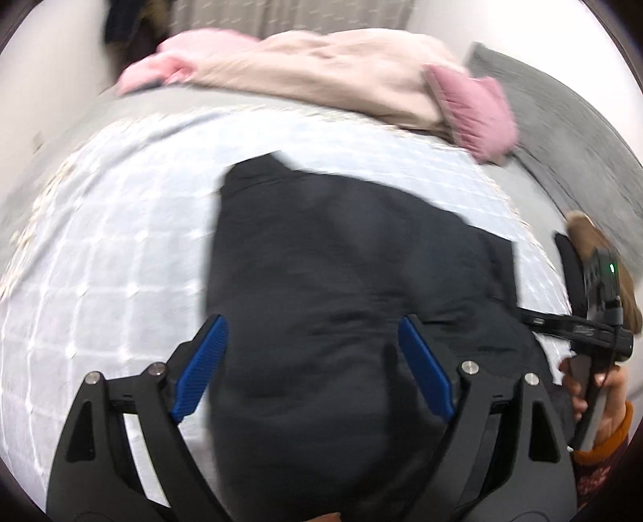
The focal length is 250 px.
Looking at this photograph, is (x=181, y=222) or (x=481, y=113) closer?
(x=181, y=222)

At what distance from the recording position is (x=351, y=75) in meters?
0.650

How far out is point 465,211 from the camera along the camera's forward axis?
0.467 metres

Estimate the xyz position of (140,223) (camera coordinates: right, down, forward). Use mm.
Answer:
(-204, -41, 242)

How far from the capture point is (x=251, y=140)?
1.397ft

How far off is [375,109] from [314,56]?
1.048 feet

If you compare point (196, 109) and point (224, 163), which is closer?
point (224, 163)

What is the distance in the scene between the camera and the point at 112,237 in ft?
0.719

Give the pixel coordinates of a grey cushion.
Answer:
[563, 132]

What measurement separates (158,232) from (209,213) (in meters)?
0.067

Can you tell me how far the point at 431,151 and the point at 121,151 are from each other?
81.0 cm

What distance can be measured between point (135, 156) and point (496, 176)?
1120mm

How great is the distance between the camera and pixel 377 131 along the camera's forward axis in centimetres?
66.2

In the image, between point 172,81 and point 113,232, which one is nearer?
point 113,232

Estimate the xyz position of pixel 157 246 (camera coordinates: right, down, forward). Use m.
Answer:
(-0.165, -0.012, 0.229)

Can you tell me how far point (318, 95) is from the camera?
0.661 meters

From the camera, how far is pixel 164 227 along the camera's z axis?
24.7 centimetres

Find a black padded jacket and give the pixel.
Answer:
(341, 281)

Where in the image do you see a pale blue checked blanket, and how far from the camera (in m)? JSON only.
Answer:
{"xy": [121, 249], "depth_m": 0.214}

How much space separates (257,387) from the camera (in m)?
0.115
